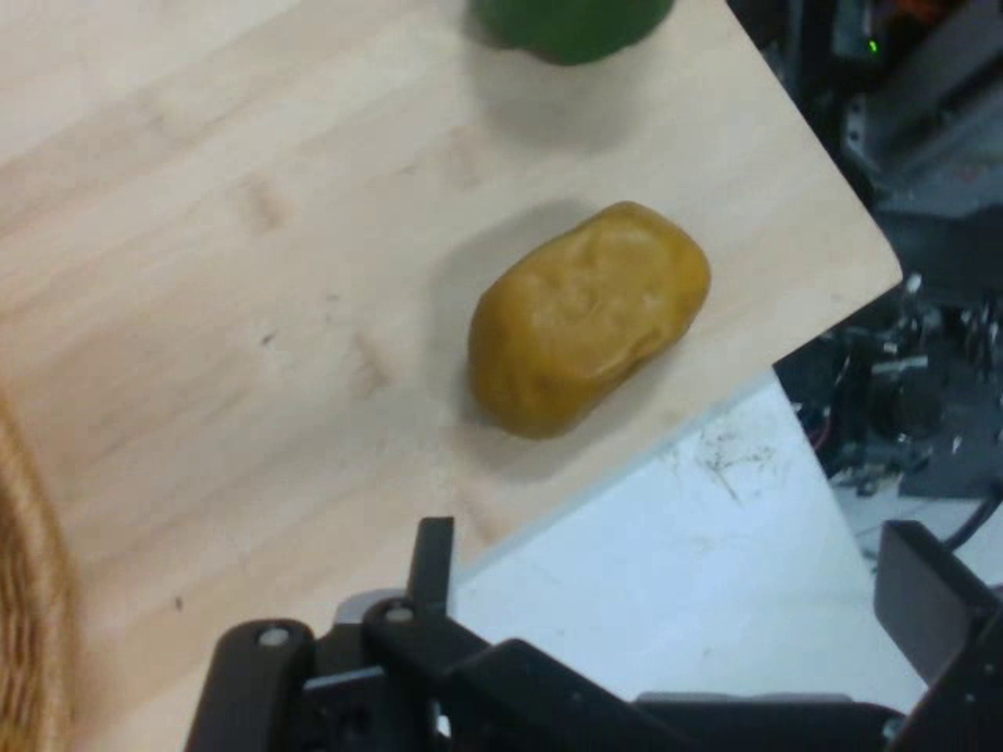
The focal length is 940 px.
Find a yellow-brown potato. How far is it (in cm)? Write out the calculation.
Pixel: (590, 318)
Edges: (475, 400), (684, 231)
Span in the image = √((684 − 475)² + (400 − 231)²) = 269 px
Real span ≈ 9.1 cm
Depth = focal length × real span / span in the image = 940 × 9.1 / 269 = 31.8 cm
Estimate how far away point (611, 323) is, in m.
0.307
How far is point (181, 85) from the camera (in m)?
0.355
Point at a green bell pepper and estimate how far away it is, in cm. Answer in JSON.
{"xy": [572, 24], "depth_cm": 33.4}
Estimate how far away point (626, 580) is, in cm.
36.0
